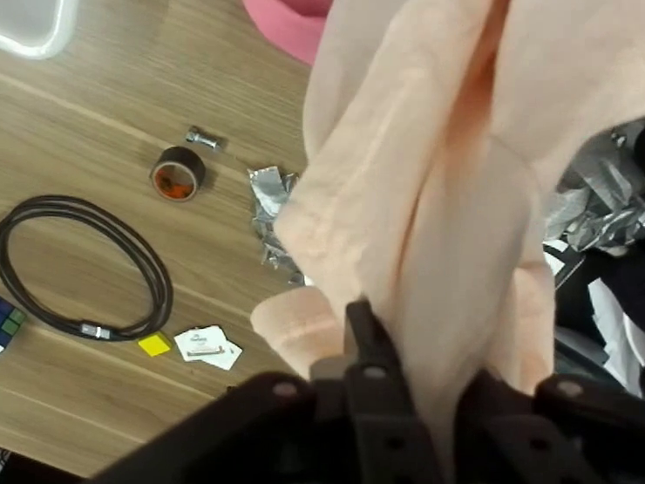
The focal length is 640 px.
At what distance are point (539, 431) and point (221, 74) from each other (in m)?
0.508

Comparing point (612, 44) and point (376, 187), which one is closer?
point (612, 44)

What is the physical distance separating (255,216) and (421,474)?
1.869ft

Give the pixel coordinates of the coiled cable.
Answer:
(8, 266)

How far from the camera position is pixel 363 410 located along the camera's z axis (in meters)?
0.112

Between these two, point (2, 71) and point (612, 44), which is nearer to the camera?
point (612, 44)

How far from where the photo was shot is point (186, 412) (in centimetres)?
90.1

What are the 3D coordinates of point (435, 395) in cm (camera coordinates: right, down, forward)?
(2.3, 3.1, 13.2)

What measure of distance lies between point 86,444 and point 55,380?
15.7cm

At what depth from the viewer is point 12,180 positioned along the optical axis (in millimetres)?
677

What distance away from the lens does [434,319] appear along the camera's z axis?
5.64 inches

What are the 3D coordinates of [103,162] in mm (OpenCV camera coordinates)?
(-226, -82, 644)

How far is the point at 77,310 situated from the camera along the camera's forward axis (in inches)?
31.41

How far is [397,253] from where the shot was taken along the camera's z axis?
15.6 cm

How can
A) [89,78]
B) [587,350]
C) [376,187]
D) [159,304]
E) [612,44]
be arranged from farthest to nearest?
1. [159,304]
2. [587,350]
3. [89,78]
4. [376,187]
5. [612,44]

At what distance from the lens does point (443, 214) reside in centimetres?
14.8

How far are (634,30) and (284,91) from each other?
452mm

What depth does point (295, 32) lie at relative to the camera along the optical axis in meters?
0.475
